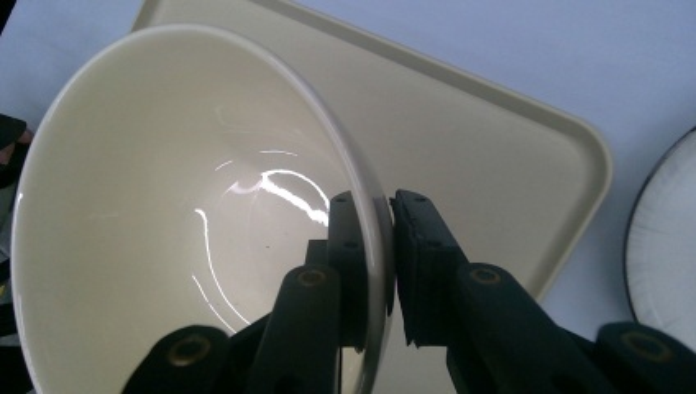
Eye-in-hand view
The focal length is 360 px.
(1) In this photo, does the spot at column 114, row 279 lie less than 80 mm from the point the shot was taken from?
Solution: nope
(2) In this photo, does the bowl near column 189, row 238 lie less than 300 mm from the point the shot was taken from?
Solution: yep
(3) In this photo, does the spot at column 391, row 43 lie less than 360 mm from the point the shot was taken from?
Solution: yep
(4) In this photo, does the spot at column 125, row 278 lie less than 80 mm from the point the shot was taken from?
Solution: nope
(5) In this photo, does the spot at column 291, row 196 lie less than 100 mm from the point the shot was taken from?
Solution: nope
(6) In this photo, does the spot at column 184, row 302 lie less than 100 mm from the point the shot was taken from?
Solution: nope
